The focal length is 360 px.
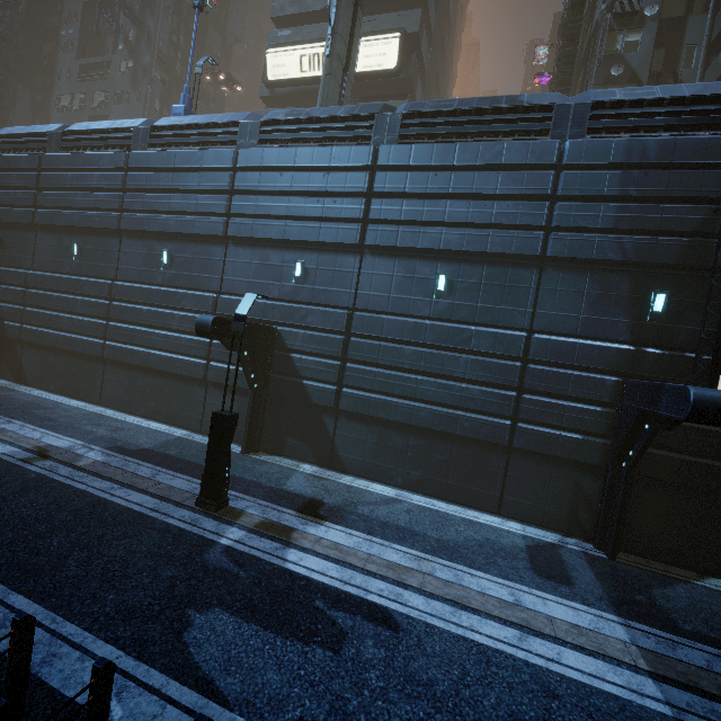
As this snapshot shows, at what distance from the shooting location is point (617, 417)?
33.6 ft

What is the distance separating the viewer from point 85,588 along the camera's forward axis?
6020mm

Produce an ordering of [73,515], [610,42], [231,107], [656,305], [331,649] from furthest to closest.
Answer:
1. [231,107]
2. [610,42]
3. [656,305]
4. [73,515]
5. [331,649]

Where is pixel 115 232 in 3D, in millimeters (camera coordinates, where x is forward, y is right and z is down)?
(17000, -11555, -6030)

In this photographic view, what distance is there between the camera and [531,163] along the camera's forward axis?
11273 millimetres

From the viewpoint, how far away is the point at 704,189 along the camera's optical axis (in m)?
9.90

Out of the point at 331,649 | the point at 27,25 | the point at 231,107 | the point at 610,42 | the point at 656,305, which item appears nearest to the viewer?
the point at 331,649

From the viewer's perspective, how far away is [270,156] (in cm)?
1419

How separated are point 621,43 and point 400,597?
96.5ft

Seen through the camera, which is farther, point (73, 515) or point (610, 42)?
point (610, 42)

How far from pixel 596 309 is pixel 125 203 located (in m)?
19.6

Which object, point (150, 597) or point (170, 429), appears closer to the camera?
point (150, 597)

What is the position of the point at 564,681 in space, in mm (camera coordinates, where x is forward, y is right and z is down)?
(5680, 3221, 5050)

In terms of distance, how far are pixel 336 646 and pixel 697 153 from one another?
14707 mm

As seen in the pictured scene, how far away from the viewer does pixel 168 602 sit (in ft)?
19.7

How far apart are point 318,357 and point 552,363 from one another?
7.94m

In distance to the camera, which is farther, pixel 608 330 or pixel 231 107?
pixel 231 107

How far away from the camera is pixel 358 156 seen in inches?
514

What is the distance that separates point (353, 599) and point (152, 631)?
10.8 ft

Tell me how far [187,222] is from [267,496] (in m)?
12.0

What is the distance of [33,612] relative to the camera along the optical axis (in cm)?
542

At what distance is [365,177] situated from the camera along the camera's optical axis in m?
13.0

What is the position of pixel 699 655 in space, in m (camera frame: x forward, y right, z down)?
(6.72, 6.31, 5.49)
